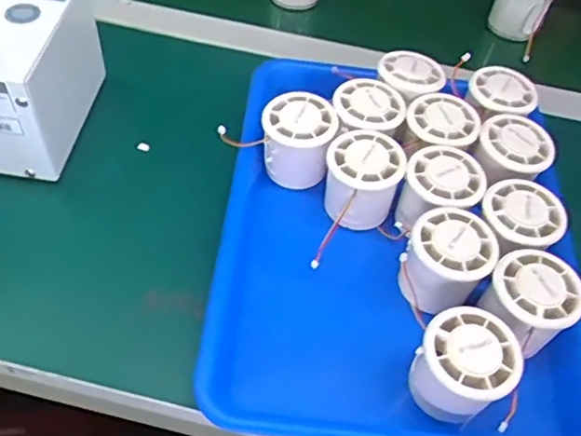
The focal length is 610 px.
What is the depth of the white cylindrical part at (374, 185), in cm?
45.9
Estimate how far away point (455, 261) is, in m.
0.393
